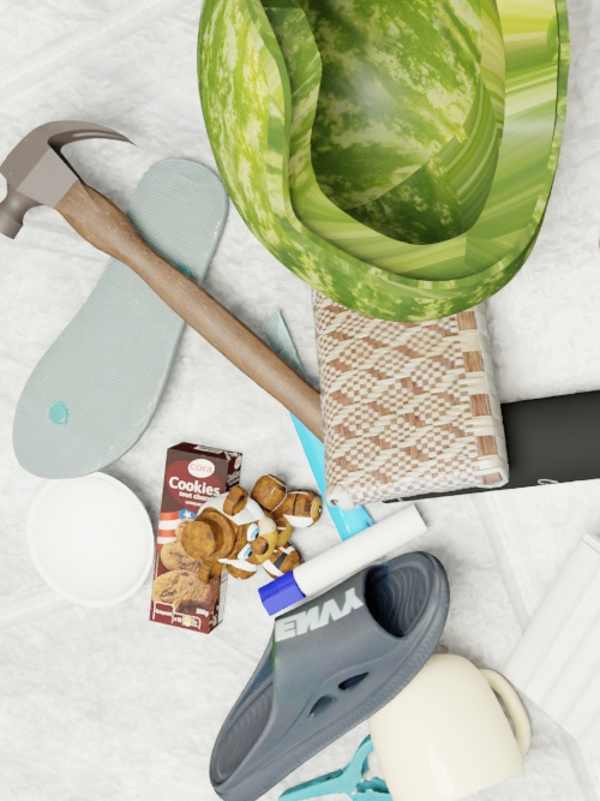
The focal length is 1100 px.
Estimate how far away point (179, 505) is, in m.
0.851
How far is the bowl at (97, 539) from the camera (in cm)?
88.4
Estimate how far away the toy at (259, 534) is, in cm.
81.4
